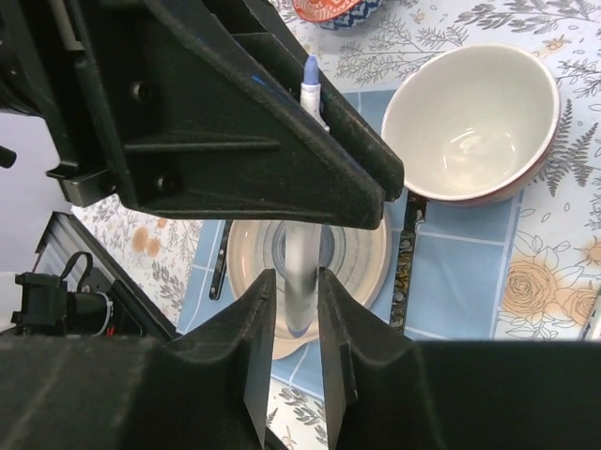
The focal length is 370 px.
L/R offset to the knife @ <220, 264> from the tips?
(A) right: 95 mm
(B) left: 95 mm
(B)
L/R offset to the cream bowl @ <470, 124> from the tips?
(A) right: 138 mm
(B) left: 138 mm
(A)
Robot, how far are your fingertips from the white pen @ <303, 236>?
21 mm.
